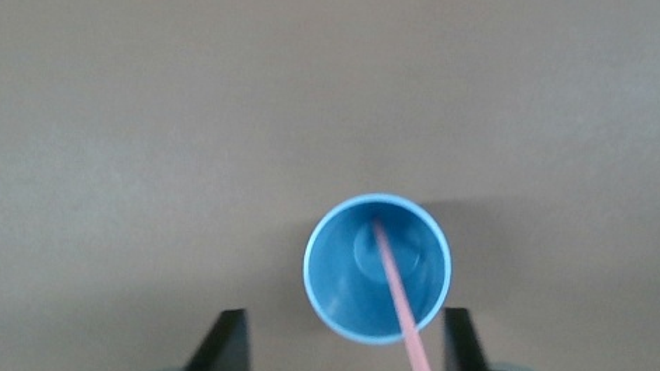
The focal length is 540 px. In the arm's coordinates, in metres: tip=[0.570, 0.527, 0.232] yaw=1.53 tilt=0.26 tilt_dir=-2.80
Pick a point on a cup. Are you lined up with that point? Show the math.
Cup: at (349, 280)
Where the gripper would land: (389, 265)
Offset right in the picture ≈ -0.028 m
Offset up in the picture ≈ -0.010 m
Picture right, in the arm's axes = (cos(yaw), sin(yaw)) = (cos(1.53), sin(1.53)) = (0.041, 0.999)
Picture up, in the arm's axes = (-sin(yaw), cos(yaw)) = (-0.999, 0.041)
Move = offset right × picture right + offset up × picture up = -0.028 × (0.041, 0.999) + (-0.010) × (-0.999, 0.041) = (0.009, -0.028) m
Goal = tip + move = (0.570, 0.527) + (0.009, -0.028) = (0.579, 0.499) m
Distance to move = √(0.009² + (-0.028)²) = 0.029 m
Lined up (within 0.02 m)? 0.029 ≥ 0.02, so no
